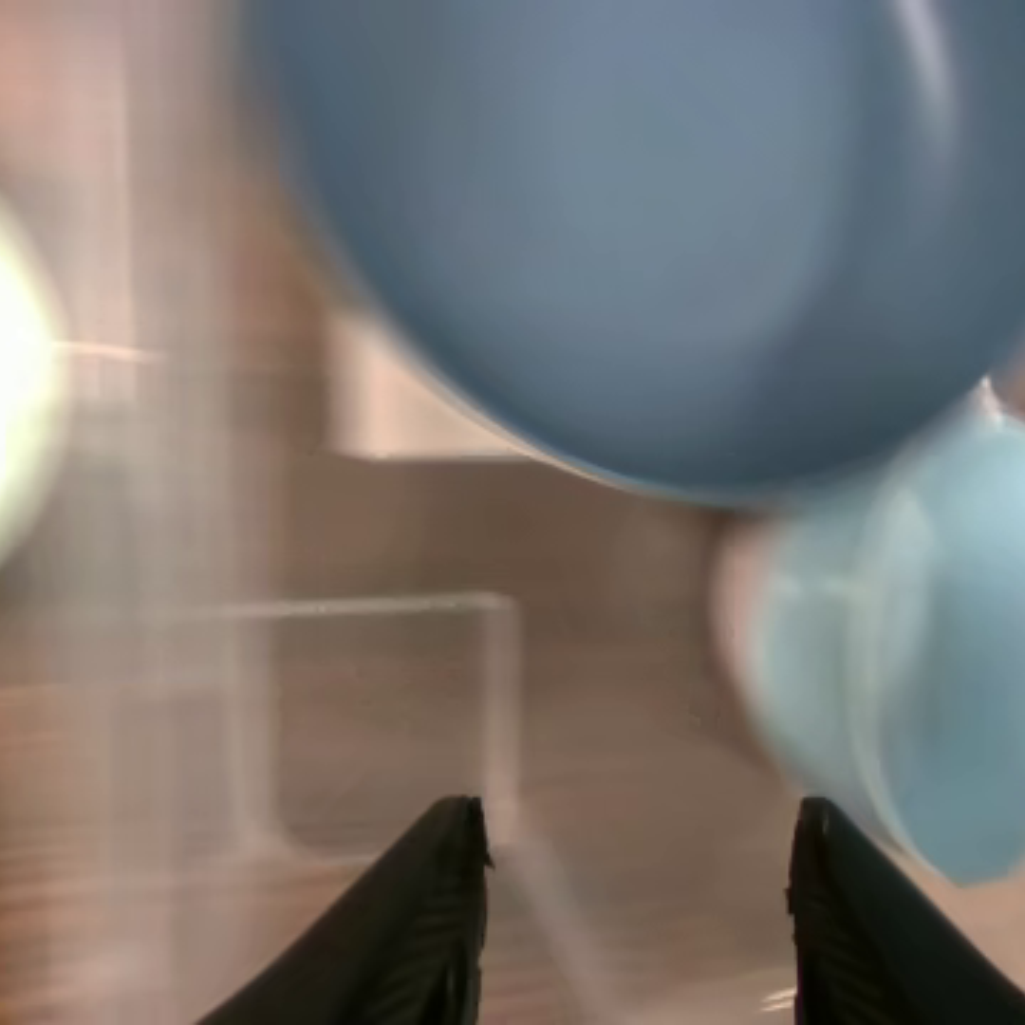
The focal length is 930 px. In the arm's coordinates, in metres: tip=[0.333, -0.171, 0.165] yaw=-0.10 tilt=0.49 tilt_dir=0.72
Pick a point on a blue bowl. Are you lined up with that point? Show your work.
Blue bowl: pixel (704, 214)
Spot straight below the gripper: (425, 571)
Error right in the picture: about 0.078 m
Error up in the picture: about 0.101 m
Picture right, in the arm's axes = (cos(yaw), sin(yaw)) = (cos(-0.10), sin(-0.10)) = (0.995, -0.100)
Picture up, in the arm's axes = (-sin(yaw), cos(yaw)) = (0.100, 0.995)
Move = error right * picture right + error up * picture up = 0.078 * (0.995, -0.100) + 0.101 * (0.100, 0.995) = (0.088, 0.093) m
Goal = tip + move = (0.333, -0.171) + (0.088, 0.093) = (0.421, -0.078) m
Length of the move = sqrt(0.088^2 + 0.093^2) = 0.128 m
Lined up (within 0.02 m)? 0.128 >= 0.02, so no
